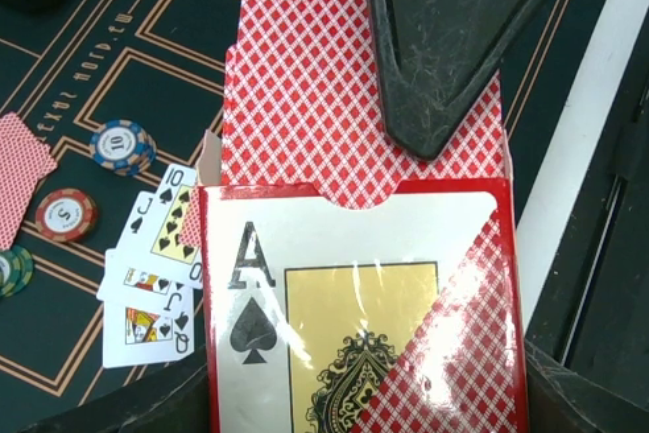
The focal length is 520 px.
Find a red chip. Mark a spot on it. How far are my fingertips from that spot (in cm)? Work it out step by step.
Where the fingertips would meet: at (380, 336), depth ≈ 14.9 cm
Red chip: at (65, 217), depth ≈ 37.2 cm
Ahead = object depth − fingertip depth = 37.2 − 14.9 = 22.3 cm
Right of the fingertips ≈ -23.6 cm
Down from the fingertips ≈ -6.0 cm
Total distance = √(ahead² + right² + down²) = √(22.3² + (-23.6)² + (-6.0)²) = 33.0 cm
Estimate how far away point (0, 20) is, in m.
0.426
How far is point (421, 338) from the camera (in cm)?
10.4
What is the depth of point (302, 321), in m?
0.103
